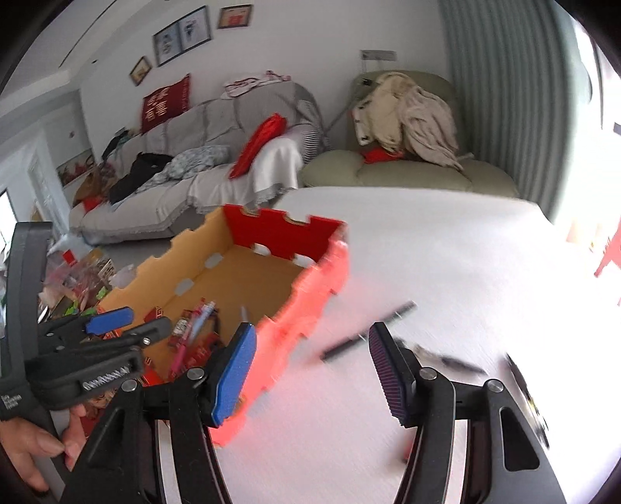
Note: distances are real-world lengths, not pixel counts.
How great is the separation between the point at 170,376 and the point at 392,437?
25.6cm

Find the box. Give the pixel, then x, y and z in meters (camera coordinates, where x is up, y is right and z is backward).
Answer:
(303, 295), at (-0.030, -0.010, -0.238)

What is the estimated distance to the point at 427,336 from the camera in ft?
0.827

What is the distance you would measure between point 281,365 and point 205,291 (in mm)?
198

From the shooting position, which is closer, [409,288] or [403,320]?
[403,320]

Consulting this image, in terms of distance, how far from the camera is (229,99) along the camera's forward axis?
1.379 metres

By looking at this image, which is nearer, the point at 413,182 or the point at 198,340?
the point at 198,340

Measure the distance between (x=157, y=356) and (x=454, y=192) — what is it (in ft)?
2.321

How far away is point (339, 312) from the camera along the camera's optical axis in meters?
0.301

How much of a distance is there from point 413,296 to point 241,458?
0.287 metres

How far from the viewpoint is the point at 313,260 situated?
1.196 feet

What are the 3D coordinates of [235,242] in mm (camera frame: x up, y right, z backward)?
(45, -152, -449)

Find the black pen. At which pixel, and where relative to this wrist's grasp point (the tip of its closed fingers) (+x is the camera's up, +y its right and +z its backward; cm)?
(343, 347), offset (-5.5, 3.2, -12.4)

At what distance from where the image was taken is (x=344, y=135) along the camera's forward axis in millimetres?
1423

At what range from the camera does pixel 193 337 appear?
0.282 meters

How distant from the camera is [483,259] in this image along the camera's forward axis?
1.086 feet

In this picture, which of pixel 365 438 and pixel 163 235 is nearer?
pixel 365 438

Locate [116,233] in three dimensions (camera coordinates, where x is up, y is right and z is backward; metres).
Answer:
(0.262, -1.623, -1.471)

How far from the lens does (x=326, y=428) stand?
0.624ft
